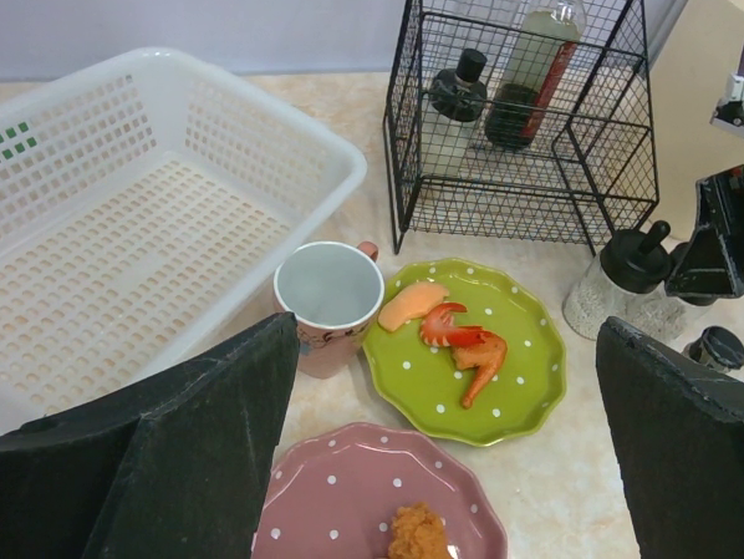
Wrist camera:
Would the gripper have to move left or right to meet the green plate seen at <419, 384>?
left

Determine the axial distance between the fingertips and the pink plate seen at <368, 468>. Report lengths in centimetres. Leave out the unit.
6.4

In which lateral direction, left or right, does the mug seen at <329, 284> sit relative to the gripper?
left

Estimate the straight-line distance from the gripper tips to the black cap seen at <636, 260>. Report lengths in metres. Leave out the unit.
0.385

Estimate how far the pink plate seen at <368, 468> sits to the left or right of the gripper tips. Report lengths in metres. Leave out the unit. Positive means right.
-0.057

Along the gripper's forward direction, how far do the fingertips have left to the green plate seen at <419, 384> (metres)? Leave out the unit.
0.141

